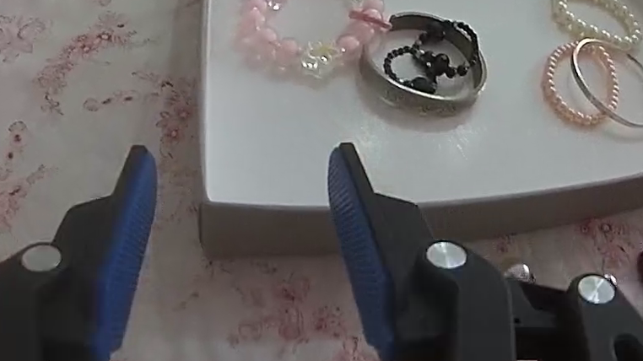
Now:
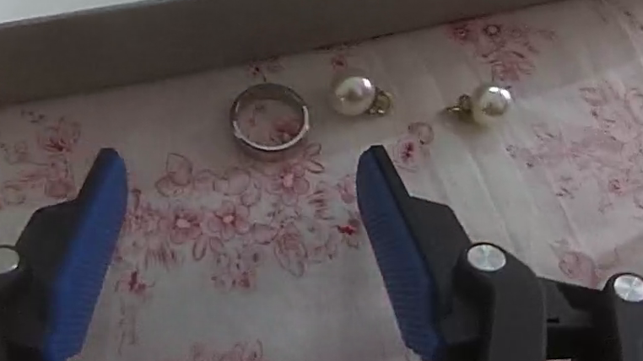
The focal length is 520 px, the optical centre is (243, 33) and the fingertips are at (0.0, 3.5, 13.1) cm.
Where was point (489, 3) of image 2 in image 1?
[608, 208]
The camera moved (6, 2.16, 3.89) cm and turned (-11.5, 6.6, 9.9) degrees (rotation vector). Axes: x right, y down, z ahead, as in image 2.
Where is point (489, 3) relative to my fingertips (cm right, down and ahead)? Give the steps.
Match in image 1: (608, 208)
Lens distortion: too large to triangulate
Depth ≈ 15.9 cm
Right of the camera ≈ 8.2 cm
Down from the camera ≈ -1.0 cm
Offset = (right, down, depth) - fingertips = (8.2, -1.0, 15.9) - (0.0, 3.5, 13.1) = (8.2, -4.5, 2.8) cm
Would the fingertips close on that exact spot? no
